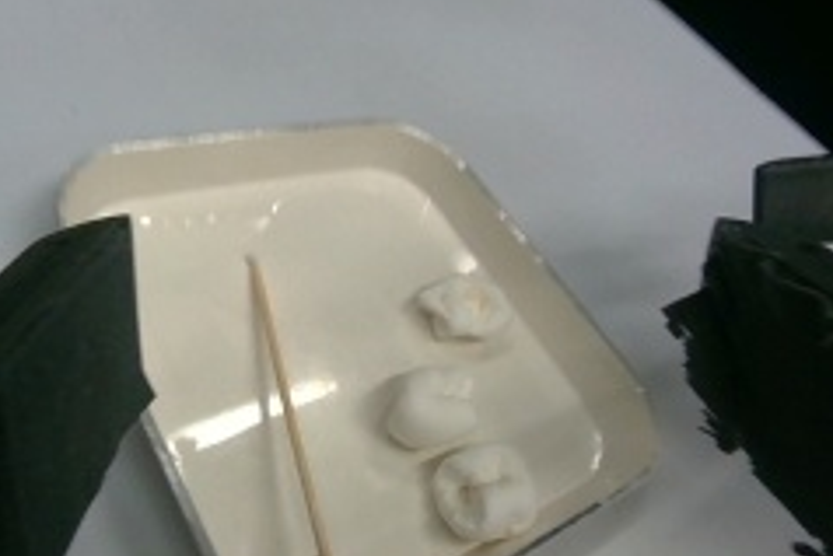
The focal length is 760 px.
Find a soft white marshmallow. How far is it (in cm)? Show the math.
Location: (484, 480)
Edges: (432, 493), (533, 493)
Size in pixels = 533 - 432 = 101 px
Physical size ~ 2.6 cm
Distance from the camera = focal length * physical size / size in pixels = 760 * 2.6 / 101 = 19.6 cm
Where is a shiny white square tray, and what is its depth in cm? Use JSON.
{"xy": [365, 215], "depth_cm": 27.2}
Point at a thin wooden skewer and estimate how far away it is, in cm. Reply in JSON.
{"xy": [257, 274], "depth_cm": 23.4}
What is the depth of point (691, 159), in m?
0.402
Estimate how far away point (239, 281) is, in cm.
23.1
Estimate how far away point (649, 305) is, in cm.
30.2
